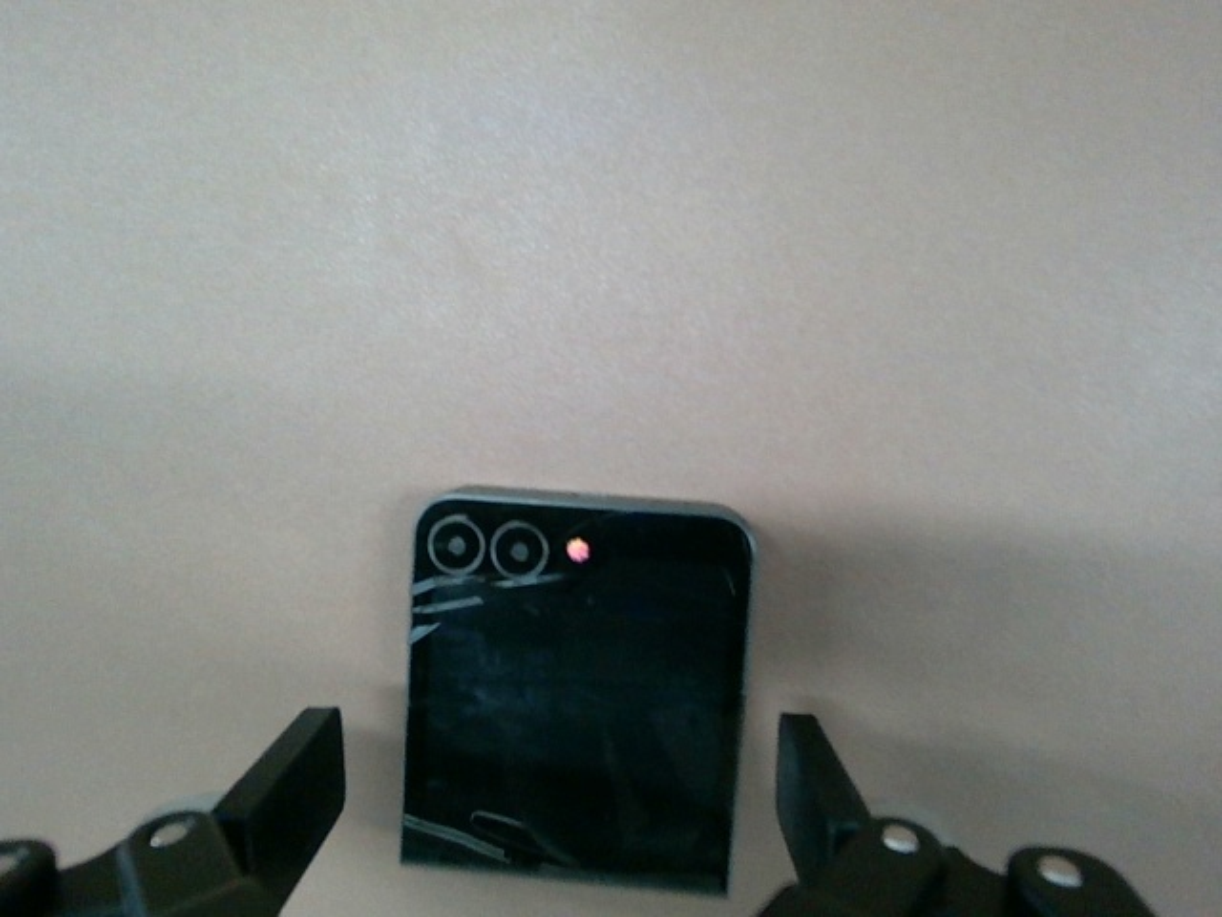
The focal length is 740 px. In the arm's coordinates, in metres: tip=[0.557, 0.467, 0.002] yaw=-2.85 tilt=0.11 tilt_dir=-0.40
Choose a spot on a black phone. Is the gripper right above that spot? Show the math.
Black phone: pixel (571, 688)
Spot straight below the gripper: (567, 730)
Offset right in the picture ≈ 0.002 m
Offset up in the picture ≈ 0.011 m
Picture right, in the arm's axes = (cos(yaw), sin(yaw)) = (cos(-2.85), sin(-2.85)) = (-0.958, -0.287)
Picture up, in the arm's axes = (-sin(yaw), cos(yaw)) = (0.287, -0.958)
Move = offset right * picture right + offset up * picture up = 0.002 * (-0.958, -0.287) + 0.011 * (0.287, -0.958) = (0.001, -0.011) m
New position = tip + move = (0.557, 0.467) + (0.001, -0.011) = (0.558, 0.456) m
Distance to move = sqrt(0.001^2 + (-0.011)^2) = 0.011 m
Lined up (within 0.02 m)? 0.011 < 0.02, so yes
